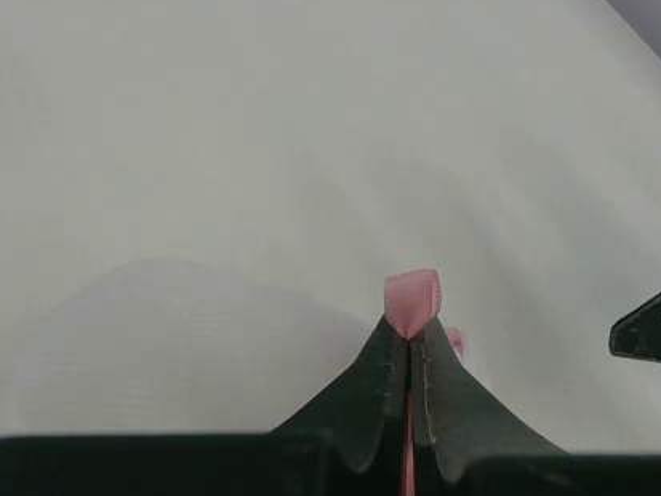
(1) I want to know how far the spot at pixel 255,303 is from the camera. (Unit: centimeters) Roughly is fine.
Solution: 38 centimeters
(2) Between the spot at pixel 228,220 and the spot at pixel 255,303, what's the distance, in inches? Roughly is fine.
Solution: 2 inches
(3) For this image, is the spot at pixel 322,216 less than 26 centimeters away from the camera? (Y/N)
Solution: N
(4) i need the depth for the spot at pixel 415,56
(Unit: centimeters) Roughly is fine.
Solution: 53 centimeters
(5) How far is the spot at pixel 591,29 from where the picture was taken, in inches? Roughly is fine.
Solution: 25 inches
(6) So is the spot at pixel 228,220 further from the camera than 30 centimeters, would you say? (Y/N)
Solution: Y
